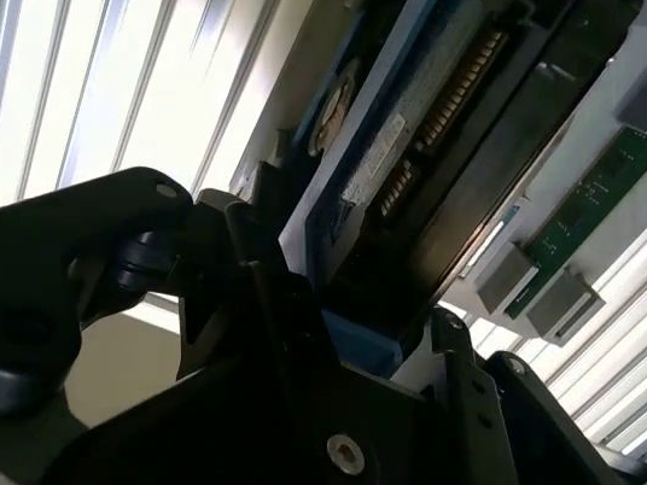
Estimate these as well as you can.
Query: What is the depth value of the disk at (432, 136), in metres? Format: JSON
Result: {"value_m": 0.085}
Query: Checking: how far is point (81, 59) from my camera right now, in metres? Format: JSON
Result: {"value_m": 0.211}
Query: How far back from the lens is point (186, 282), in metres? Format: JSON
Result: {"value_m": 0.099}
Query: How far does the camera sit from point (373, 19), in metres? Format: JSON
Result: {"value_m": 0.166}
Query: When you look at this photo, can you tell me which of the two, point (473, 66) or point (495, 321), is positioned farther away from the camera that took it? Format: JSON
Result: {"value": "point (495, 321)"}
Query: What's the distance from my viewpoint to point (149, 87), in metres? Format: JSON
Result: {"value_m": 0.219}
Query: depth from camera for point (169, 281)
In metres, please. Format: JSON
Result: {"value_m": 0.097}
